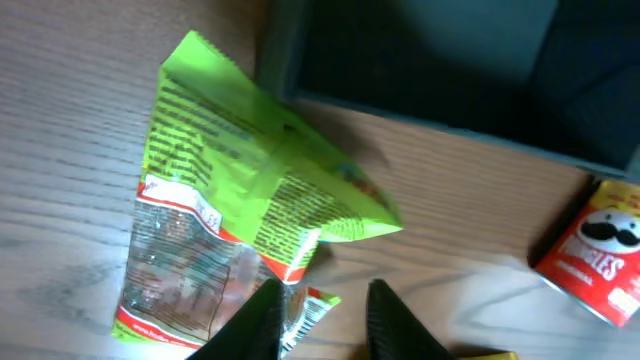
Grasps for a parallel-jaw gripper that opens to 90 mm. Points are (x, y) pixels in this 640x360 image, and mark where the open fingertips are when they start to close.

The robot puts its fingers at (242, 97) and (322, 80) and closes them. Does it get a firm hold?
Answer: No

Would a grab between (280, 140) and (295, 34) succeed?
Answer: Yes

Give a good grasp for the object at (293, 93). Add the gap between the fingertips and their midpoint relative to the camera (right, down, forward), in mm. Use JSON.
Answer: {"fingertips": [[316, 124], [326, 66]], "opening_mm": 27, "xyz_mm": [0, -40, 154]}

